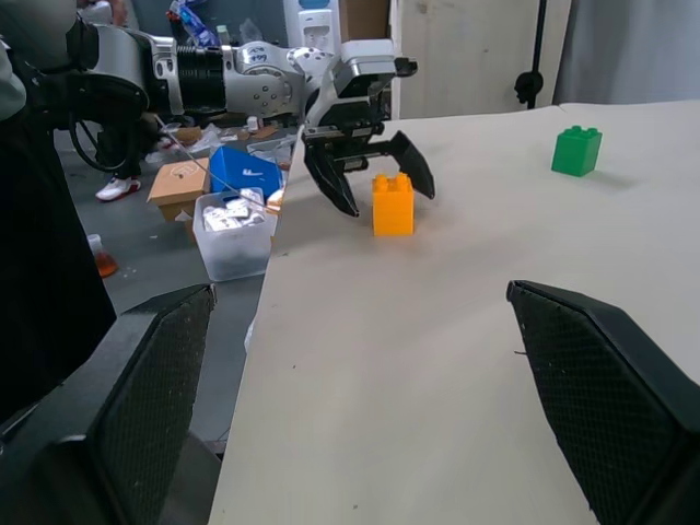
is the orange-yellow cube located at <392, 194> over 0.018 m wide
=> Yes
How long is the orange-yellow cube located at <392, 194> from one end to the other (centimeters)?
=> That's around 4 cm.
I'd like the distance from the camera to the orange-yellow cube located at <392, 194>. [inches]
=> 13 in or so.
